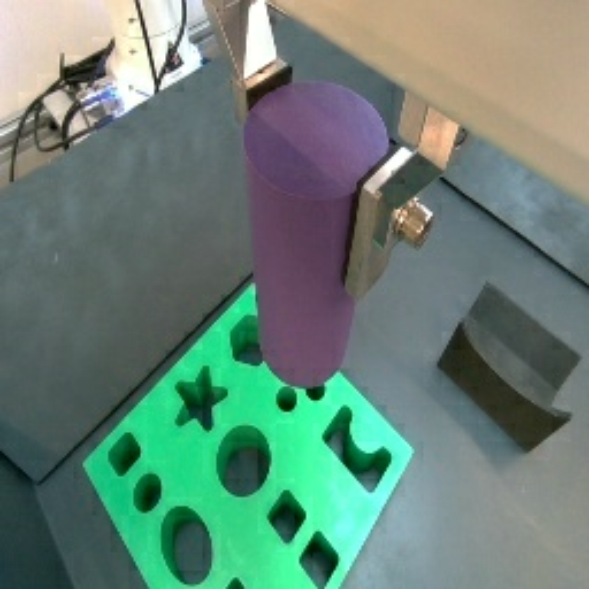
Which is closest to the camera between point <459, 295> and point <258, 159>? point <258, 159>
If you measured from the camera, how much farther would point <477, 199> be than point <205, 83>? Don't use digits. thirteen centimetres
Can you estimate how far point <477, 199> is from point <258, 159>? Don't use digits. fifty-seven centimetres
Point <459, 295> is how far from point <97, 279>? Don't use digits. forty-six centimetres
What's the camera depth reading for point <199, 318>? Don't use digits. forty-seven centimetres
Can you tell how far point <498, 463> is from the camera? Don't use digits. forty centimetres
